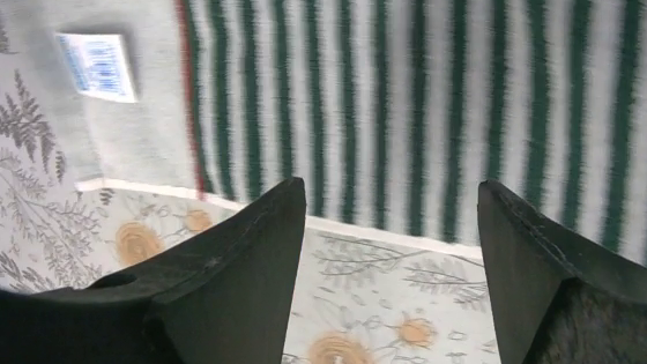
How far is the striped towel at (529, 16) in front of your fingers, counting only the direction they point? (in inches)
Around 3.1 in
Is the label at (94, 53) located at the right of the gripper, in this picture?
No
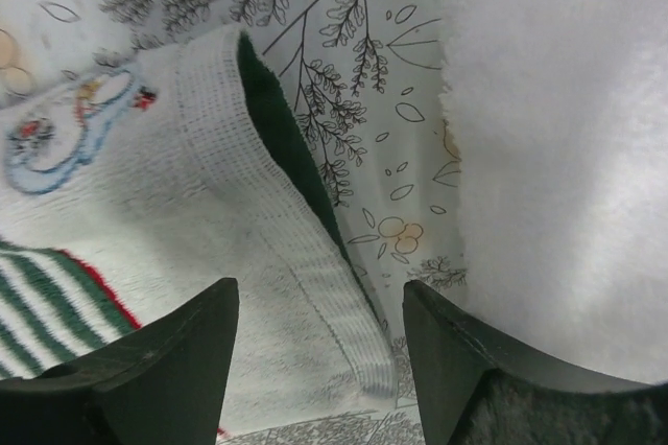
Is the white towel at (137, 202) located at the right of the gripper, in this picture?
No
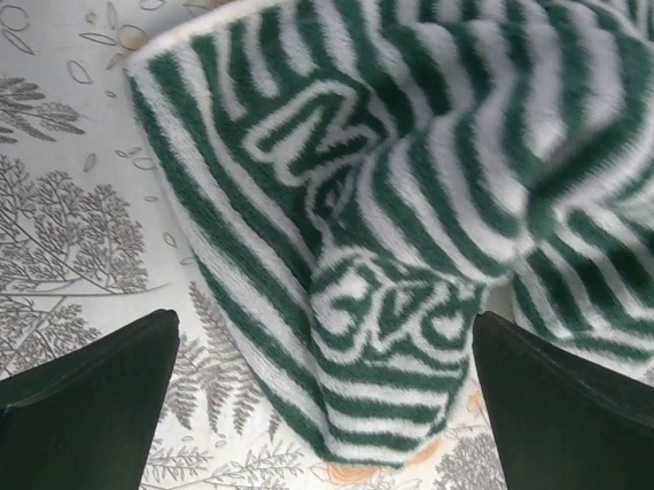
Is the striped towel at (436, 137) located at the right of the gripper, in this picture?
Yes
